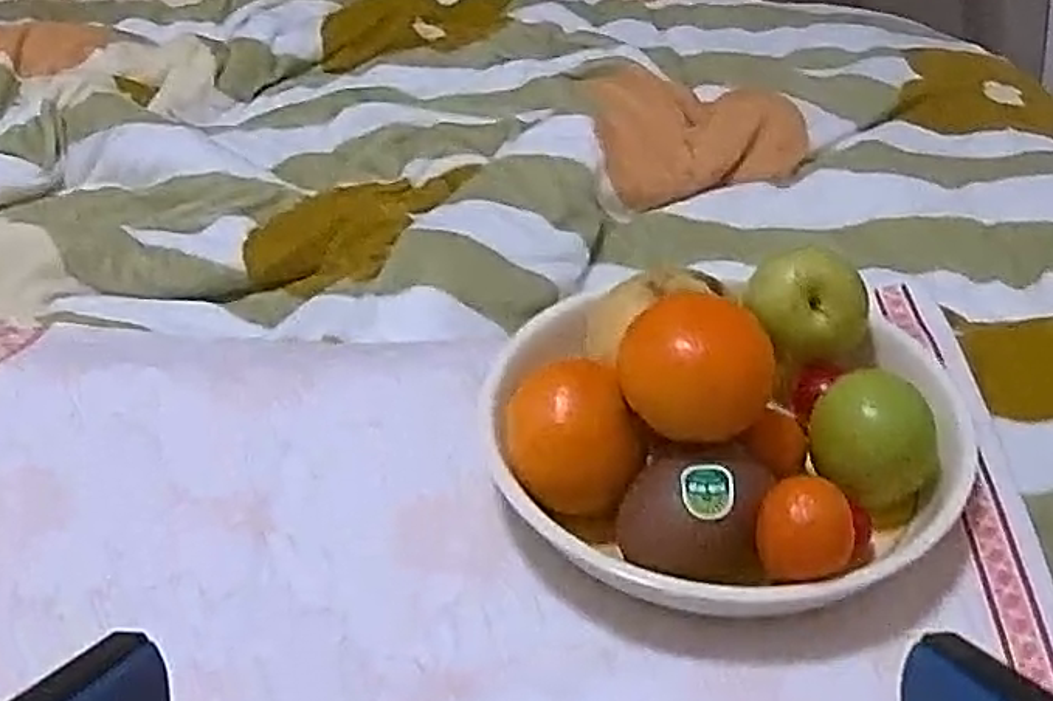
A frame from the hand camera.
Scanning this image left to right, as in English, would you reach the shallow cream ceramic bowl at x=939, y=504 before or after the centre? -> after
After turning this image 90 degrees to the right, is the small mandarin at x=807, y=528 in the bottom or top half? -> bottom
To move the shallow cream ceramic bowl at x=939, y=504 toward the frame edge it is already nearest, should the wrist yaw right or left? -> left
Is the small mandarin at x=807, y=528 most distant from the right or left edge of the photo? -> left
